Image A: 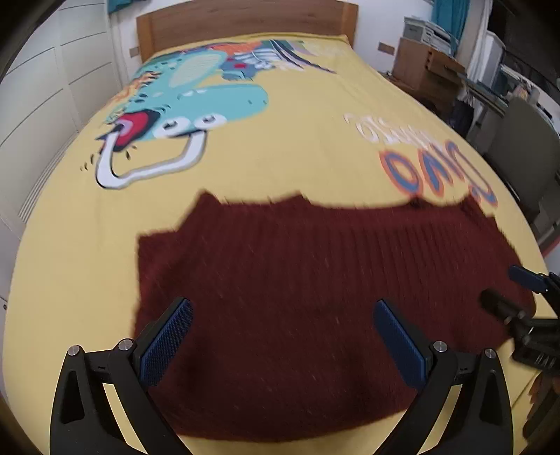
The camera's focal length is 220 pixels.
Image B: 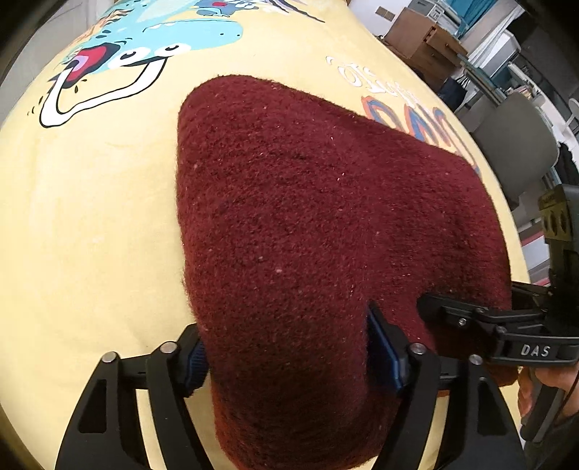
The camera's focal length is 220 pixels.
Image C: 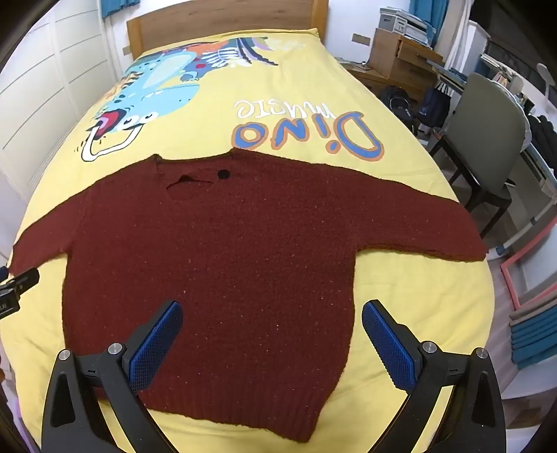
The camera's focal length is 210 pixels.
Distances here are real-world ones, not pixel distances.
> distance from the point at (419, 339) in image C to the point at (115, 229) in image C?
0.502 m
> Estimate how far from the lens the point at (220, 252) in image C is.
0.276 m
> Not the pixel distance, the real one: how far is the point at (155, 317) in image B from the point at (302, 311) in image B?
0.110 m
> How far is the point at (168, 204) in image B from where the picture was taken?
0.149 m
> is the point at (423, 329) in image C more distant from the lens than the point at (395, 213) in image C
no
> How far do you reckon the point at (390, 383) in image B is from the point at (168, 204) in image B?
0.176 m
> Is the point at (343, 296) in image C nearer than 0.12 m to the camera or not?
no
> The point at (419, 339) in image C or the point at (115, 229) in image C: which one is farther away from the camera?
the point at (115, 229) in image C
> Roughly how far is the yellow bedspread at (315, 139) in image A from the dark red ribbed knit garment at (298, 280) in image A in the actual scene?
0.259 m
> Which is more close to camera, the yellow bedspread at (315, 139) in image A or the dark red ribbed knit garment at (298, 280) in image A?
the dark red ribbed knit garment
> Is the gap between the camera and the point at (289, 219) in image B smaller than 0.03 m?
no
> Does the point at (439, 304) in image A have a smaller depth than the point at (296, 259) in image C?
yes
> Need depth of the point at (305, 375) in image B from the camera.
0.070 m
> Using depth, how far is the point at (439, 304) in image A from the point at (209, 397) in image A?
0.237 m
